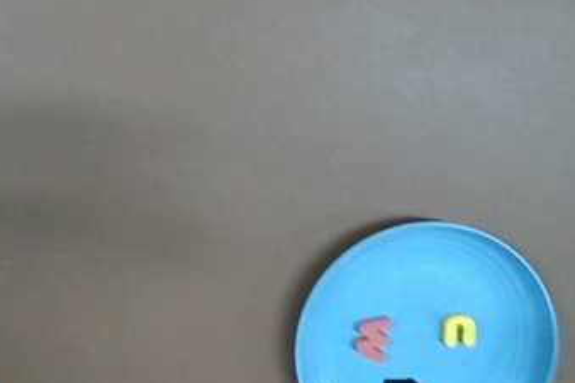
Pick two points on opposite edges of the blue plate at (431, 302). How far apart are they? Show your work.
Actual size ≈ 19.6 cm
Edges: (296, 356), (557, 325)
Size in the image = sqrt((557 - 296)^2 + (356 - 325)^2) = 263 px
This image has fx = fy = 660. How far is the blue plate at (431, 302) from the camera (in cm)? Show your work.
Distance from the camera = focal length * actual size / size in the image = 660 * 19.6 / 263 = 49.2 cm
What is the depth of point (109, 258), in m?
0.499
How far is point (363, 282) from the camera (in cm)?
49.7
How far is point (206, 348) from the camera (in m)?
0.508
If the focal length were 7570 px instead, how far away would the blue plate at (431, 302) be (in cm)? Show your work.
Distance from the camera = focal length * actual size / size in the image = 7570 * 19.6 / 263 = 564.2 cm
